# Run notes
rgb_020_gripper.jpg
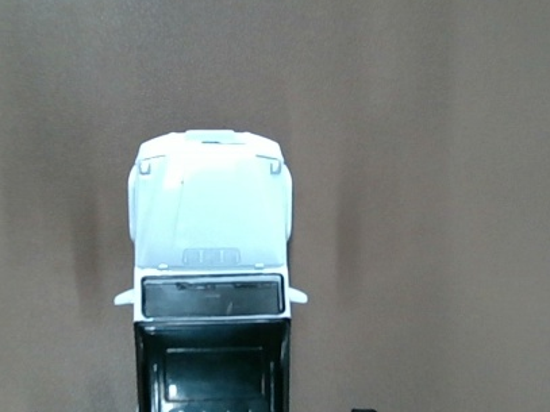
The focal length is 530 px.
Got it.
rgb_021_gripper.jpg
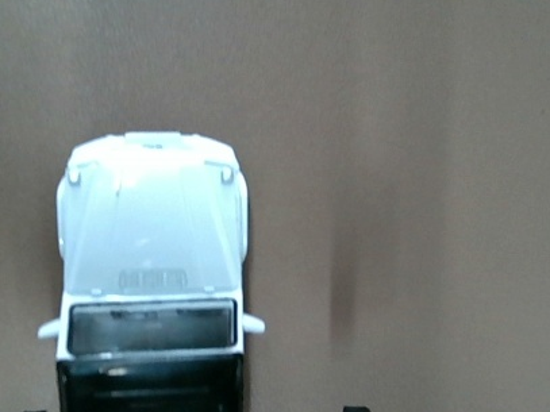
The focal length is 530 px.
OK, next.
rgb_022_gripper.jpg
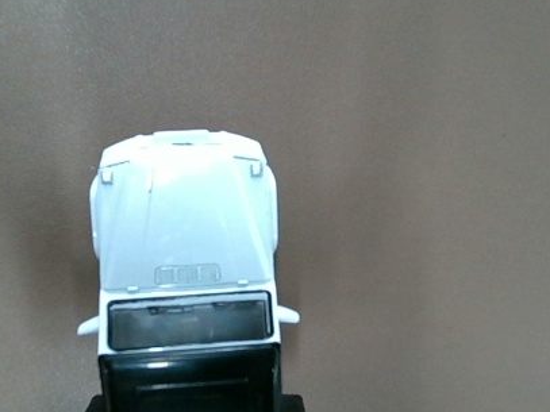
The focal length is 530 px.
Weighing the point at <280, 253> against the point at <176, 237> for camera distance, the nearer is the point at <176, 237>.
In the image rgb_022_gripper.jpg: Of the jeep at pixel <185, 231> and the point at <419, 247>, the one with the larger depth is the point at <419, 247>.
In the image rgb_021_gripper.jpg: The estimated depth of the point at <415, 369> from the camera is 18.6cm.
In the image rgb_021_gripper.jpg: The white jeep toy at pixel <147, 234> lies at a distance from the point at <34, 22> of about 7.5cm.
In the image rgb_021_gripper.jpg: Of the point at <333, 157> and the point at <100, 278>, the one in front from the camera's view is the point at <100, 278>.
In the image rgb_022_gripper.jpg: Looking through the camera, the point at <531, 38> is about 18.5cm away.
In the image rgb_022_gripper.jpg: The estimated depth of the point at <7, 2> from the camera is 15.0cm.
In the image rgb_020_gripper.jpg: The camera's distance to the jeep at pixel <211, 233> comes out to 16.0cm.
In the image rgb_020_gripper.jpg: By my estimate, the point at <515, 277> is 20.8cm from the camera.
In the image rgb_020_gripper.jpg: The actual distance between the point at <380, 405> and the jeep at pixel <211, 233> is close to 10.5cm.
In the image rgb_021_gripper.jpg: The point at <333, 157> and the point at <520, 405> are 11.6cm apart.
